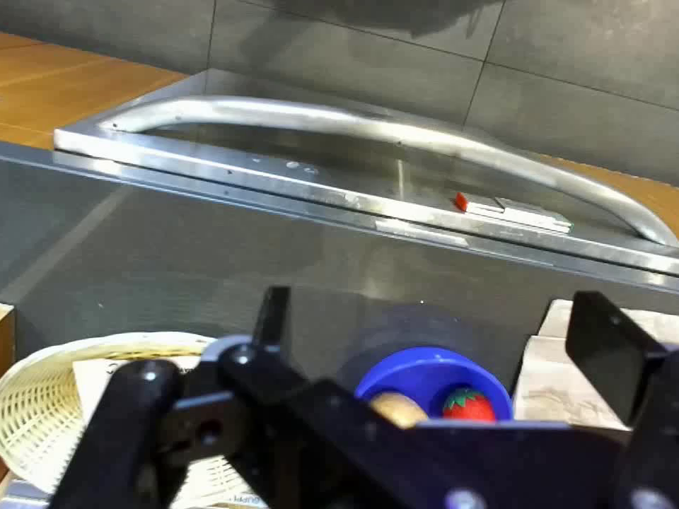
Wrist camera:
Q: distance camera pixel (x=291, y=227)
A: Its depth is about 391 millimetres.
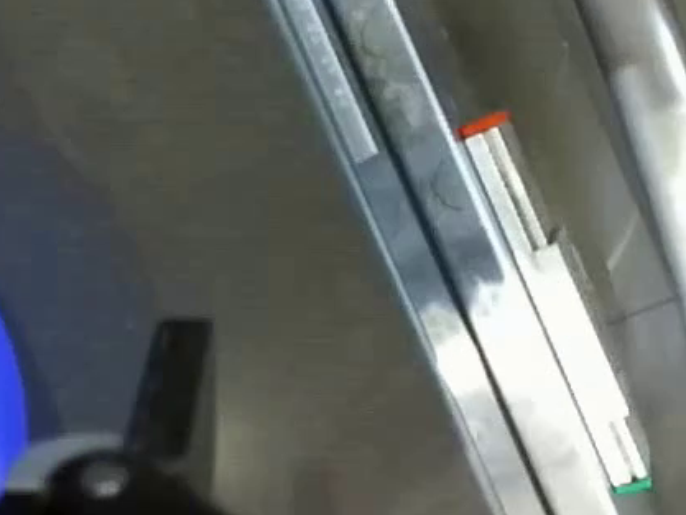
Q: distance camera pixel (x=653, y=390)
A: Its depth is about 340 millimetres.
